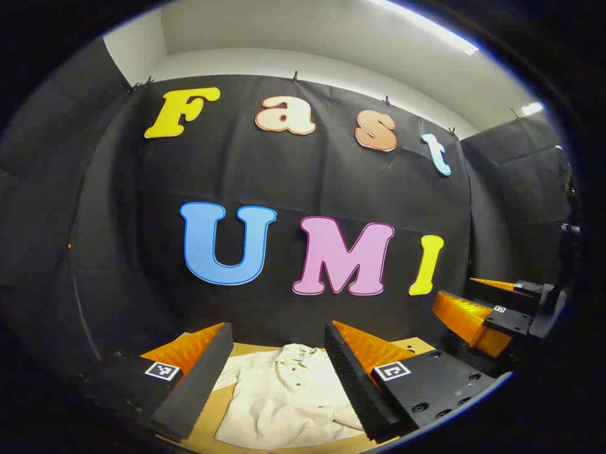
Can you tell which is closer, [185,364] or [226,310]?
[185,364]

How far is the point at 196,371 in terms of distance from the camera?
0.201 feet

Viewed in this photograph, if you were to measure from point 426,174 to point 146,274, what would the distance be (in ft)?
4.11

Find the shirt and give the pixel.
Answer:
(280, 397)

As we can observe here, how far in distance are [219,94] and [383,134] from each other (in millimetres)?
722

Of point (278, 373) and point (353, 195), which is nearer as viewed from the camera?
point (278, 373)

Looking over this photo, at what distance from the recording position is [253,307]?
65.4 centimetres

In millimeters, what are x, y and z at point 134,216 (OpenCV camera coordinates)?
(-635, -51, 568)

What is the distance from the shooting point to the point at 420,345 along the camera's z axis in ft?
2.05

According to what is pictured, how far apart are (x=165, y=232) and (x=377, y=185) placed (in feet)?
2.64

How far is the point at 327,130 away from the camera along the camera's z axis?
2.266 ft

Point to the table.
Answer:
(211, 419)

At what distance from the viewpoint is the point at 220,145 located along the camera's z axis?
63.0 cm

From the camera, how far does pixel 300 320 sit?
0.68m

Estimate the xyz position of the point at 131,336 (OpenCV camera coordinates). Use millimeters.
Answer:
(-695, 523, 482)

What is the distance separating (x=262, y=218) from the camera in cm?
64.8

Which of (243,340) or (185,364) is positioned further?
(243,340)

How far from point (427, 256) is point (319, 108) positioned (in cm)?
82.4

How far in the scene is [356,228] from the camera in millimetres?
694
